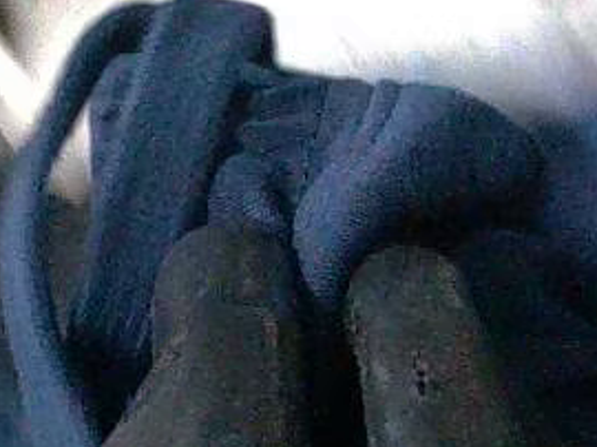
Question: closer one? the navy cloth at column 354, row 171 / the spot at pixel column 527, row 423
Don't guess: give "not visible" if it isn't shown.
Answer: the spot at pixel column 527, row 423

